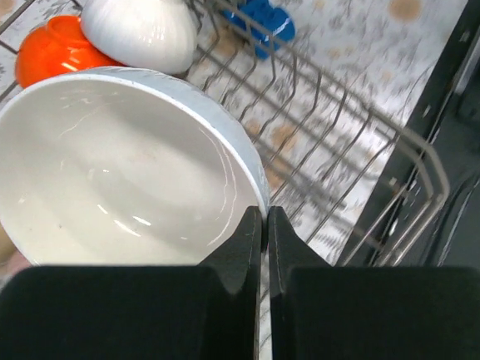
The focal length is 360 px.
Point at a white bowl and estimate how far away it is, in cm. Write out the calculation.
Position in the image: (138, 27)
Opposite edges: (84, 5), (195, 31)
Size in the image = sqrt((195 - 84)^2 + (31 - 5)^2) = 114 px
True size: about 10.6 cm
Distance = focal length * true size / size in the image = 360 * 10.6 / 114 = 33.5 cm
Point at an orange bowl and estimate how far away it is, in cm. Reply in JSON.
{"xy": [57, 52], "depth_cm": 33.8}
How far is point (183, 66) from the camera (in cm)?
37.8
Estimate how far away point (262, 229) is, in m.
0.122
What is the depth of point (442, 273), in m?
0.034
